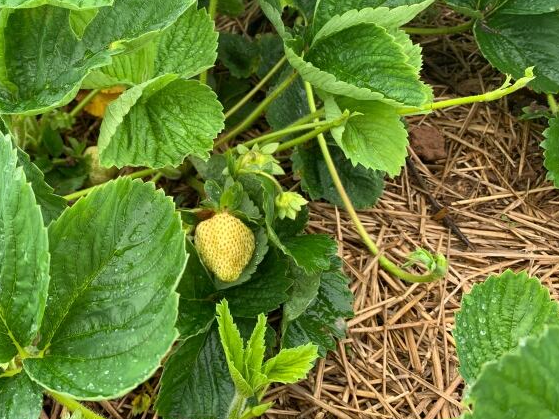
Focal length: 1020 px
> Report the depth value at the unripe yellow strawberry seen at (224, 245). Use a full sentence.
The estimated depth of the unripe yellow strawberry seen at (224, 245) from the camera is 15.5 inches.
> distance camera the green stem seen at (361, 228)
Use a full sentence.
Looking through the camera, the green stem seen at (361, 228) is about 17.5 inches away.
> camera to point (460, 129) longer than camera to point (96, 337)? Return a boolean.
True
